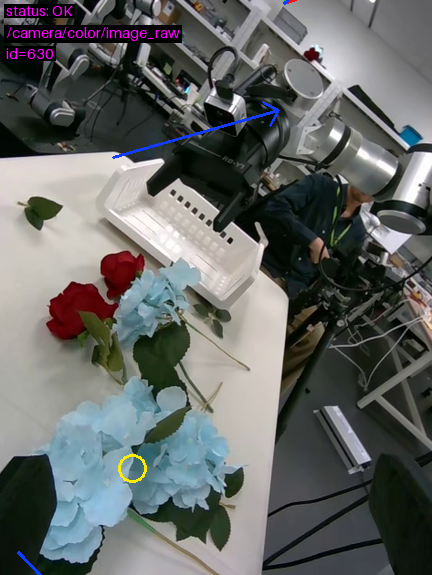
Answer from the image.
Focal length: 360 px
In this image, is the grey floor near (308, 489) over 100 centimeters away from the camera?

yes

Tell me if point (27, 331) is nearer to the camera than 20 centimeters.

no

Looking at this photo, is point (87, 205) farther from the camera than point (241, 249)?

no

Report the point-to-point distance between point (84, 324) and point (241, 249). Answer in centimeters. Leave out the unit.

59.8

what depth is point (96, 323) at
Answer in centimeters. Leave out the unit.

44.1

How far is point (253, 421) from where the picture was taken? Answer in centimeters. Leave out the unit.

61.2

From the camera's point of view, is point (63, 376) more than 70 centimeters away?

no

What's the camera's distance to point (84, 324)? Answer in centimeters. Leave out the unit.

46.2

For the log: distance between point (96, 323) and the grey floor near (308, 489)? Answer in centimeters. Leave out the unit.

172.6

